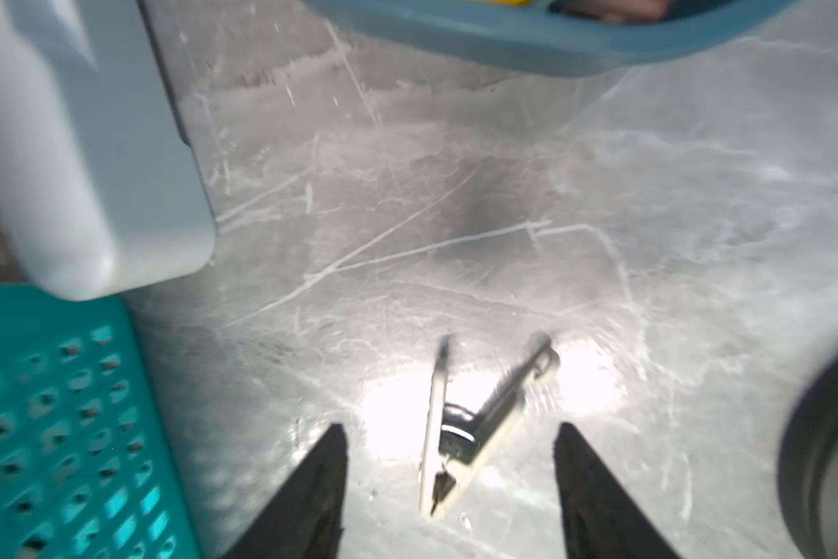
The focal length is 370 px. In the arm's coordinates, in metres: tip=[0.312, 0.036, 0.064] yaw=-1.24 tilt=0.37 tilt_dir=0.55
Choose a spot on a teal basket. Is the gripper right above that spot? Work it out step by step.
Teal basket: at (57, 490)
Going straight down, the gripper lands at: (464, 353)
Offset right in the picture ≈ -0.118 m
Offset up in the picture ≈ -0.024 m
Picture right, in the arm's axes = (cos(yaw), sin(yaw)) = (cos(-1.24), sin(-1.24)) = (0.325, -0.946)
Picture up, in the arm's axes = (-sin(yaw), cos(yaw)) = (0.946, 0.325)
Move = offset right × picture right + offset up × picture up = -0.118 × (0.325, -0.946) + (-0.024) × (0.946, 0.325) = (-0.061, 0.104) m
Target = tip + move = (0.312, 0.036) + (-0.061, 0.104) = (0.251, 0.140) m
Length of the move = √((-0.061)² + 0.104²) = 0.121 m
Lined up (within 0.02 m)? 0.121 ≥ 0.02, so no
